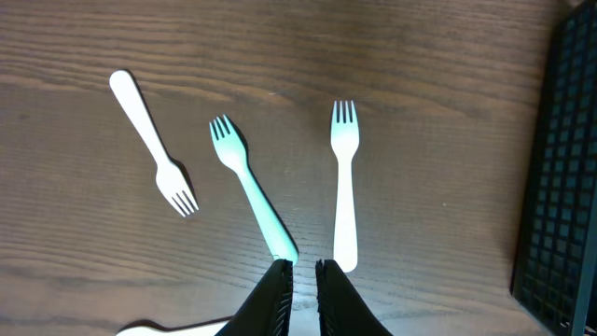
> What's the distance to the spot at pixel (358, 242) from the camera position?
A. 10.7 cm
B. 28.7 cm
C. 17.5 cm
B.
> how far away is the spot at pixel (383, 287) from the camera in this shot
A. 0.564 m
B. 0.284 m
B.
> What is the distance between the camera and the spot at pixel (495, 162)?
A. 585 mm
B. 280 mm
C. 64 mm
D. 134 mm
B.
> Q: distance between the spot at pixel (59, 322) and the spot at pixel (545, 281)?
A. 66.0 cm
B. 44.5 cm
B.
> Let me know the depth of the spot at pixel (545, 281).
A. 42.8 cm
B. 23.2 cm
B.
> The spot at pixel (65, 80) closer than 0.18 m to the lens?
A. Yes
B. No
B.
